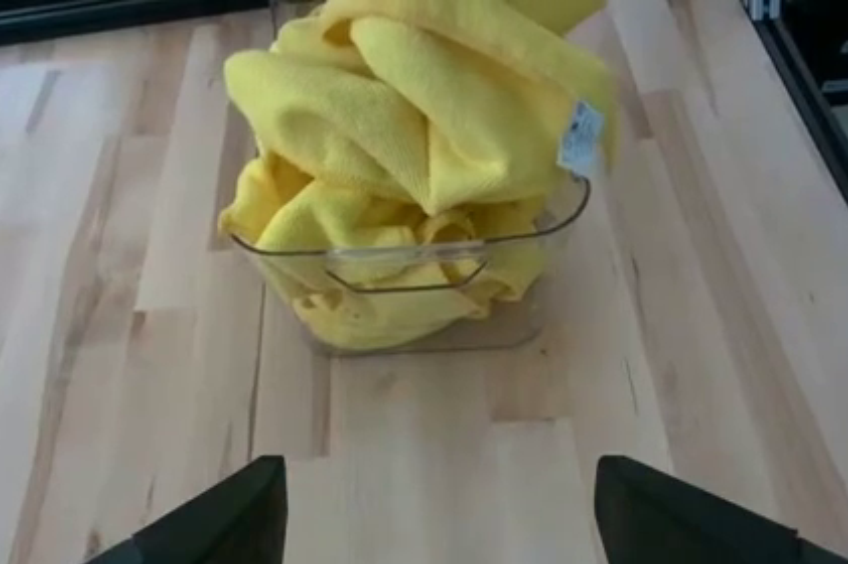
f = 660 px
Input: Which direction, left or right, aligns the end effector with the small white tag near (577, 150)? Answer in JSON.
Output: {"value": "right"}
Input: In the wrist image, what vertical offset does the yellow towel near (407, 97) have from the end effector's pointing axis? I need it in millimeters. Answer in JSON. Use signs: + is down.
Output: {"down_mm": -70}
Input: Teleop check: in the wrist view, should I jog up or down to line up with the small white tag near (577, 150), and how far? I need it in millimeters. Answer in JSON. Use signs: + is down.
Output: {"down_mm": -48}
